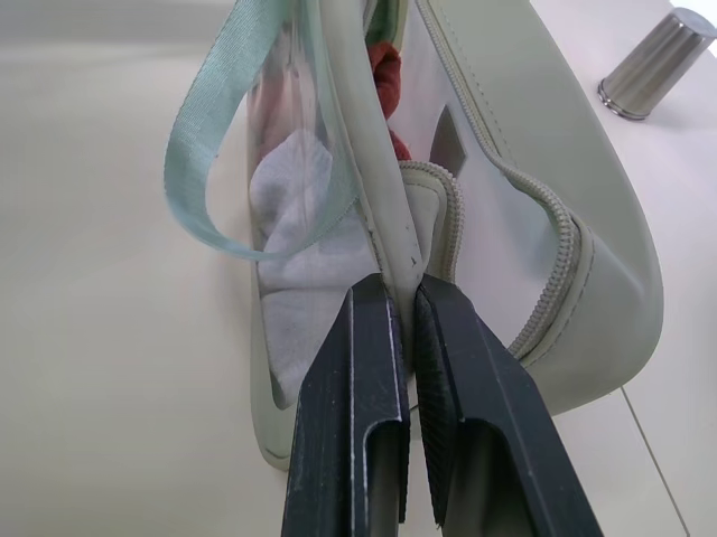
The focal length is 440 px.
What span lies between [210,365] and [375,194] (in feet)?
0.524

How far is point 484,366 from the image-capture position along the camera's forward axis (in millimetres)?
66

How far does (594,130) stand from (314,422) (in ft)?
0.358

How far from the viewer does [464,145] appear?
0.373 ft

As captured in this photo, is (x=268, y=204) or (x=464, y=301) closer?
(x=464, y=301)

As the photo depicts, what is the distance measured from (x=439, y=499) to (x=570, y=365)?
1.73 inches

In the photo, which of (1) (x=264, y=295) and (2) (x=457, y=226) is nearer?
(2) (x=457, y=226)

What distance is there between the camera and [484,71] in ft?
0.398

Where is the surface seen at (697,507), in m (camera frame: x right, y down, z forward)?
(0.199, 0.139, 0.254)

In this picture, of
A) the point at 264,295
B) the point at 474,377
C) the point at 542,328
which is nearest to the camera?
the point at 474,377

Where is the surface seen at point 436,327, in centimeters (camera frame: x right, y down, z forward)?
(1.4, 1.0, 7.2)

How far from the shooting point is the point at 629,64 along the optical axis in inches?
16.44

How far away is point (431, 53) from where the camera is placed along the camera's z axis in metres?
0.130

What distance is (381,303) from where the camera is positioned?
0.078m

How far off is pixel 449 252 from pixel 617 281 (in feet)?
0.113

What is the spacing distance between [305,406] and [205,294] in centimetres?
18.6

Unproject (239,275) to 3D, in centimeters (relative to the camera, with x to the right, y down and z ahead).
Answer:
(-6.3, 0.4, 24.6)

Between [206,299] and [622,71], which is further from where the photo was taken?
[622,71]

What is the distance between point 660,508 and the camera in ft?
0.816

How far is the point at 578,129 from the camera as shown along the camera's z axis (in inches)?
4.62

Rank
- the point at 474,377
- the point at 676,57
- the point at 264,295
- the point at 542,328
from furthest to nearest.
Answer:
the point at 676,57 → the point at 264,295 → the point at 542,328 → the point at 474,377

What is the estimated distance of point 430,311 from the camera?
0.076 meters
